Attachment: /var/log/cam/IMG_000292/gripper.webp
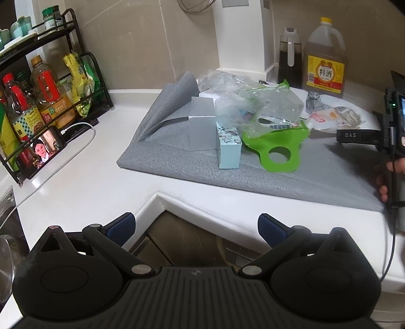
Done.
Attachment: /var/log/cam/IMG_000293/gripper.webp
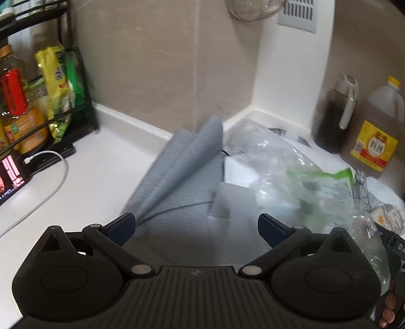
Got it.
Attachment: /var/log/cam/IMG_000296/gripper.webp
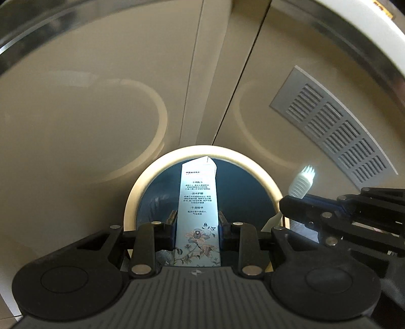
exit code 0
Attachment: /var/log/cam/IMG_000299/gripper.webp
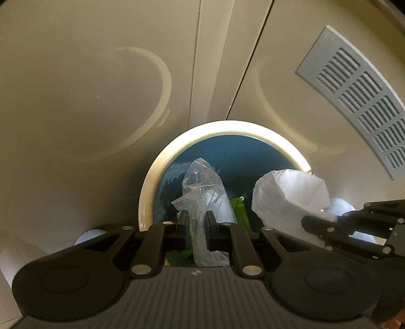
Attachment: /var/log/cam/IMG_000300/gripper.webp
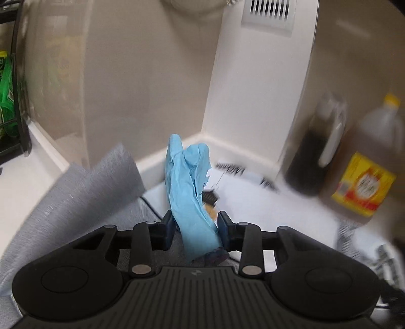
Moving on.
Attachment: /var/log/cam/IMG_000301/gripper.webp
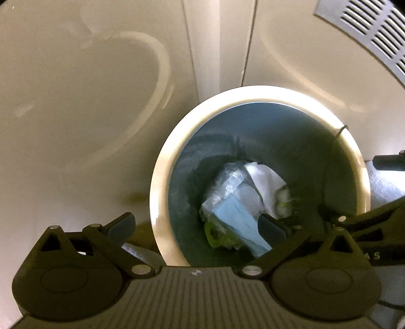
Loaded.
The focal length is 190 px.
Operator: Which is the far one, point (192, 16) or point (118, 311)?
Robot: point (192, 16)
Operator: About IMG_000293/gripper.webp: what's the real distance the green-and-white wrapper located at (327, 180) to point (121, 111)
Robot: 39.5 cm
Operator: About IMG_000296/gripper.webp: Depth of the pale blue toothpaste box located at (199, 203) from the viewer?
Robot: 13.0 cm
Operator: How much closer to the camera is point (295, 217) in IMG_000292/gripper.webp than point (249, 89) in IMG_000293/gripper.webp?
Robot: 16.3 cm
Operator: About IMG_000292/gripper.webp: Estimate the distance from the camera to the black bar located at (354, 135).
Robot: 22.4 cm
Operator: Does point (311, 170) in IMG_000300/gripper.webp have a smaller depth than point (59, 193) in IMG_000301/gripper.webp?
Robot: nope
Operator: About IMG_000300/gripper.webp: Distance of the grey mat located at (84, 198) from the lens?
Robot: 14.7 cm
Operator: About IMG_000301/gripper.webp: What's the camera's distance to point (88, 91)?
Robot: 10.2 cm
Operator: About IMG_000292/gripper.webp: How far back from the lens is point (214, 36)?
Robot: 46.3 cm
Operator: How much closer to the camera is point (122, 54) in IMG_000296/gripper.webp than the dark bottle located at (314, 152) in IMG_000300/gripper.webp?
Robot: 16.2 cm
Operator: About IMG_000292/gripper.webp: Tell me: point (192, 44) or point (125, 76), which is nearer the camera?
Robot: point (192, 44)
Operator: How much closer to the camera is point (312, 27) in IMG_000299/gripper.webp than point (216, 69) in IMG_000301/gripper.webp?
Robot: 11.7 cm
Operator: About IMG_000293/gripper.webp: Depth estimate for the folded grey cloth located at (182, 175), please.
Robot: 25.3 cm
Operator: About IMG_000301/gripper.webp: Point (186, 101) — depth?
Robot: 24.7 cm
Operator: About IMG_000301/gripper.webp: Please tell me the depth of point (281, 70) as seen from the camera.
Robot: 18.3 cm
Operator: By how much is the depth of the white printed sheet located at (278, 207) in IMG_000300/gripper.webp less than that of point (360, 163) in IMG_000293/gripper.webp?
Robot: 8.1 cm
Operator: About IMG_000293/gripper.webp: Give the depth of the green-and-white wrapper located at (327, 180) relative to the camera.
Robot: 22.3 cm
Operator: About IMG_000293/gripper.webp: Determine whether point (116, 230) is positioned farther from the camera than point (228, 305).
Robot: yep
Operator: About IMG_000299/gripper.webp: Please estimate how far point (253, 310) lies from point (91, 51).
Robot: 14.7 cm
